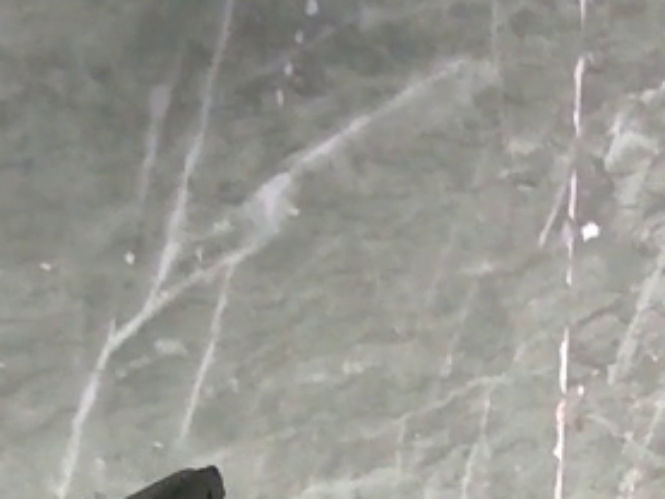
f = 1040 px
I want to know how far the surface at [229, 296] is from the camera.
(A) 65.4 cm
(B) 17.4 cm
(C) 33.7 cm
C
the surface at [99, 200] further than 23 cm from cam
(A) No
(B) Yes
B
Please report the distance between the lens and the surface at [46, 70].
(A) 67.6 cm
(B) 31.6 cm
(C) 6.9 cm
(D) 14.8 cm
B
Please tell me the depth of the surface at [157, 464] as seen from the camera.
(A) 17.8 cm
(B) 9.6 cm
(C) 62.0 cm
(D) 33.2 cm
D
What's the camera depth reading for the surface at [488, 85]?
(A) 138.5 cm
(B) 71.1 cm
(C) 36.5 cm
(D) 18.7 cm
C
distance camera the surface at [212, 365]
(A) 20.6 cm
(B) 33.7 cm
B
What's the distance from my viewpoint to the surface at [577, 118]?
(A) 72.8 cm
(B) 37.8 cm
B
